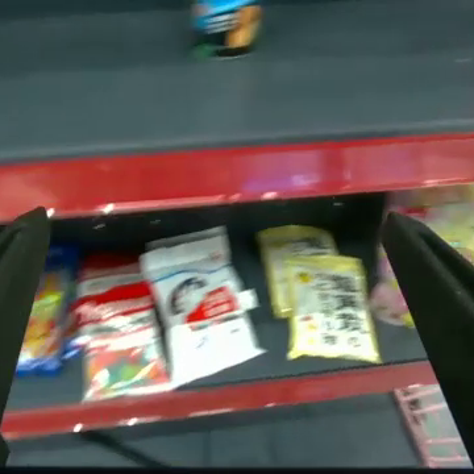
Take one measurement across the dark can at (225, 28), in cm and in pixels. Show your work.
Physical span: about 6.1 cm
Opposite edges: (194, 28), (258, 28)
Span in pixels = 258 - 194 = 64 px
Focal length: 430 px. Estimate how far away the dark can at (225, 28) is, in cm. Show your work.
Distance = focal length * physical span / span in pixels = 430 * 6.1 / 64 = 41.0 cm
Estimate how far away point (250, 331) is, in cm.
65.9
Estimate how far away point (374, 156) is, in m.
0.325
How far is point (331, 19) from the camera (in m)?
0.489
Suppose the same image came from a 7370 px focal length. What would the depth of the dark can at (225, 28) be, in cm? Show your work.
Distance = focal length * physical span / span in pixels = 7370 * 6.1 / 64 = 702.5 cm
